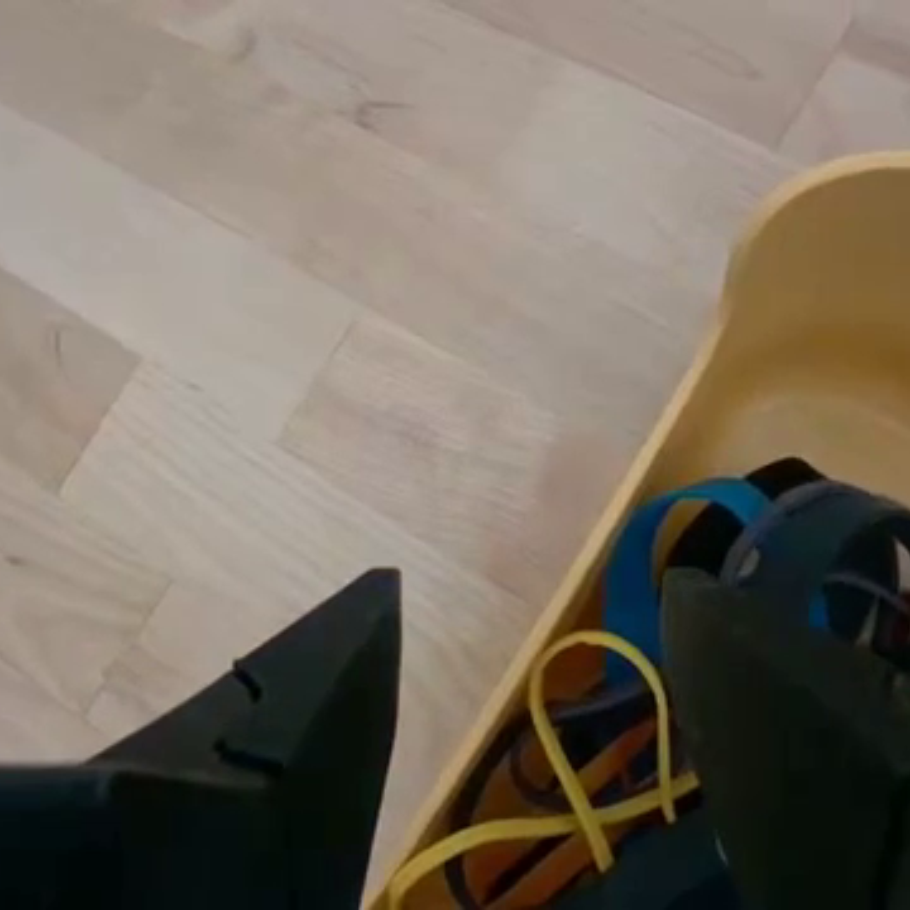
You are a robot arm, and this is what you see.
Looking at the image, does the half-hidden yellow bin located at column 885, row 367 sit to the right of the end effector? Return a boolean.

True

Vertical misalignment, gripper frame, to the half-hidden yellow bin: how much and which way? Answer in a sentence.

In the end effector's frame, the half-hidden yellow bin's up/down displacement from the approach line is 0.009 meters up.

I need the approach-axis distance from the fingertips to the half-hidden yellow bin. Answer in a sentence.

The forward distance from the fingertips along the gripper's axis to the half-hidden yellow bin is 0.088 meters.

